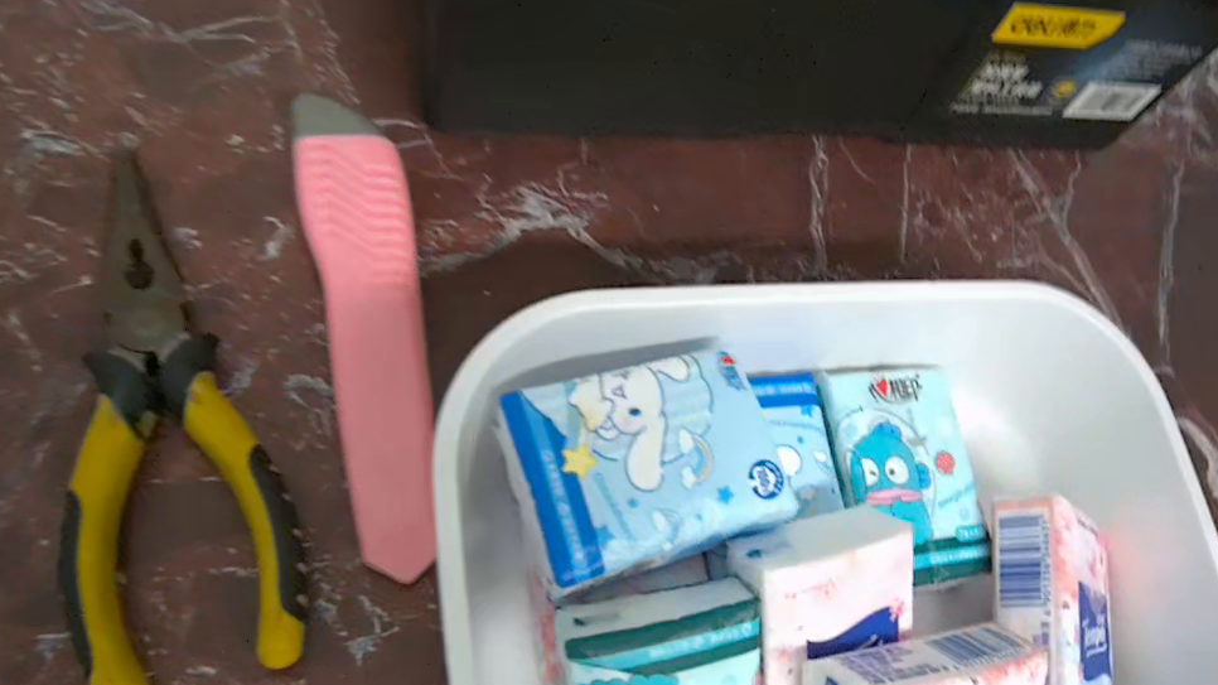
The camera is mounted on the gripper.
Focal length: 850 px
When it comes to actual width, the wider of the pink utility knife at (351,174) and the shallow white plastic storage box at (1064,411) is the shallow white plastic storage box.
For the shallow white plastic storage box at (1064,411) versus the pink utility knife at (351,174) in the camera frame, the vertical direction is down.
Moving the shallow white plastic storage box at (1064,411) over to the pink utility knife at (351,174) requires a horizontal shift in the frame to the left.
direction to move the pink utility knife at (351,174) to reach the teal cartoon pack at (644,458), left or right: right
